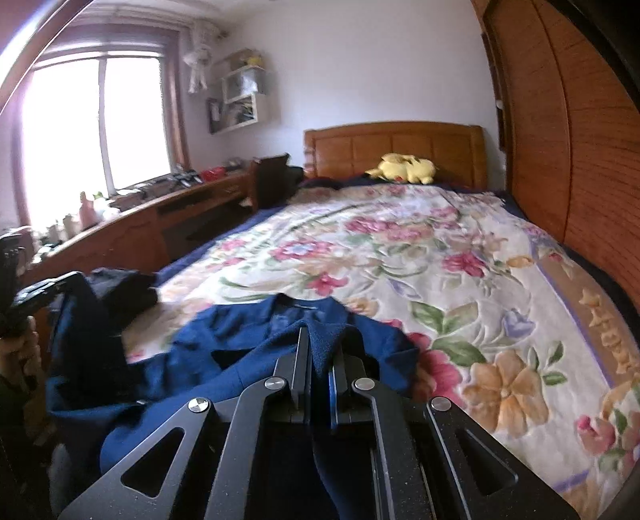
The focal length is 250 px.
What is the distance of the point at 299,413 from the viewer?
0.208 ft

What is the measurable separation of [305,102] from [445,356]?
211.0 cm

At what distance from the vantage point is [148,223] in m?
1.22

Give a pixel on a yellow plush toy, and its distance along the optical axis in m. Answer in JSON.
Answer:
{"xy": [404, 168], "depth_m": 1.401}

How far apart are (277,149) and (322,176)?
1.674ft

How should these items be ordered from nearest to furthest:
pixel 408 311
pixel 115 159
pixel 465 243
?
pixel 408 311, pixel 465 243, pixel 115 159

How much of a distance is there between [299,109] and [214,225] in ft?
3.85

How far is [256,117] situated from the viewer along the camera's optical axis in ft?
5.85

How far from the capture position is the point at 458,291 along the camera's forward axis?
1.485 ft

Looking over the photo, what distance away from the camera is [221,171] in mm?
1817

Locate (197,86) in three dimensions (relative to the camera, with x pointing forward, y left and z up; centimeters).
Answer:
(153.2, 103.9, 158.4)

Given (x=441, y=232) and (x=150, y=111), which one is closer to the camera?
(x=441, y=232)

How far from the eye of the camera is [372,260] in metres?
0.63

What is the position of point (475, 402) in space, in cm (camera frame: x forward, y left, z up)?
(23.5, -19.4, -16.3)

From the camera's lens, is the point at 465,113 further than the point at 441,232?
Yes

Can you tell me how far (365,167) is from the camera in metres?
1.70

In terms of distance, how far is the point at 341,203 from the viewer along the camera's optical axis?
4.359ft

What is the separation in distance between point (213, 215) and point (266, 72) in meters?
1.43
